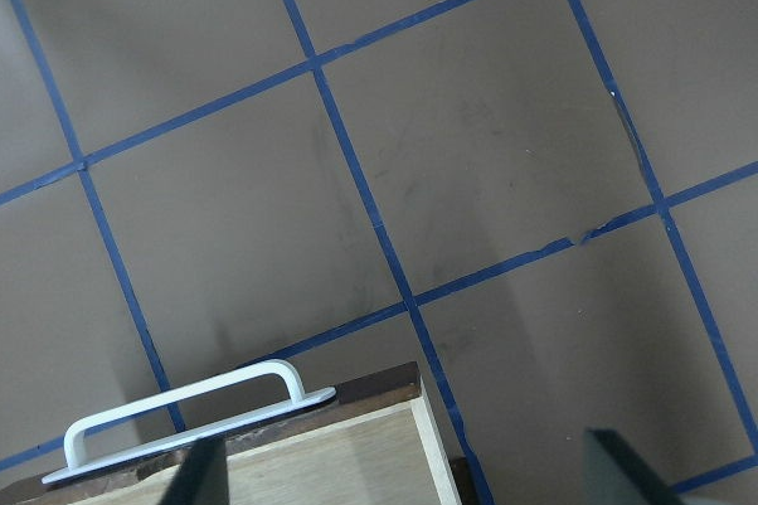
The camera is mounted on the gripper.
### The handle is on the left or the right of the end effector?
left

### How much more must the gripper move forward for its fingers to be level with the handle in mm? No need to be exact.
222 millimeters

